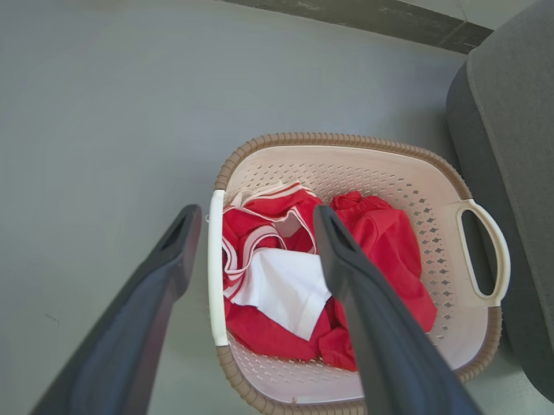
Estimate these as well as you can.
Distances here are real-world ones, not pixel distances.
(1) Please estimate how far the point at (x=372, y=331) lies from the point at (x=314, y=304). Reply in plain English.
Solution: Measured in 3D, the distance from the point at (x=372, y=331) to the point at (x=314, y=304) is 0.210 m.
(2) What distance separates the point at (x=372, y=331) from the camera? Reply in plain English.
Solution: The point at (x=372, y=331) appears at a camera distance of 0.066 m.
(3) Is the point at (x=264, y=59) in front of the point at (x=86, y=190), as seen from the camera?
Solution: no
(4) Compute the depth difference, the point at (x=220, y=112) minus the point at (x=314, y=304). Reply in plain English.
Solution: The point at (x=220, y=112) is more remote from the camera than the point at (x=314, y=304) by 0.076 m.
(5) At what distance from the camera does the point at (x=100, y=210) appear? Reply in plain English.
Solution: Relative to the camera, the point at (x=100, y=210) sits at a depth of 0.276 m.
(6) Depth of the point at (x=21, y=305) from the viewer? Reply in plain English.
Solution: Relative to the camera, the point at (x=21, y=305) sits at a depth of 0.234 m.
